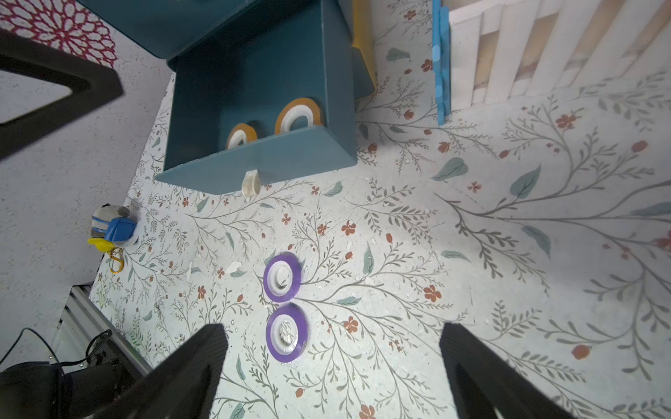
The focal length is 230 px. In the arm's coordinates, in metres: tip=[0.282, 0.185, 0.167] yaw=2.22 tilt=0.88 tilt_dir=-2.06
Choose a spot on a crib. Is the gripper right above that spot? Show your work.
Crib: at (508, 54)
Where the gripper would land: (406, 309)
Offset right in the picture: about 0.104 m
Offset up in the picture: about 0.181 m
Picture right, in the arm's axes = (cos(yaw), sin(yaw)) = (cos(2.22), sin(2.22)) = (-0.605, 0.797)
Picture up, in the arm's axes = (-sin(yaw), cos(yaw)) = (-0.797, -0.605)
Move = offset right * picture right + offset up * picture up = 0.104 * (-0.605, 0.797) + 0.181 * (-0.797, -0.605) = (-0.207, -0.027) m
New position = tip + move = (0.282, 0.185) + (-0.207, -0.027) = (0.075, 0.158) m
Distance to move = sqrt((-0.207)^2 + (-0.027)^2) = 0.209 m
Lined up (within 0.02 m)? 0.209 >= 0.02, so no
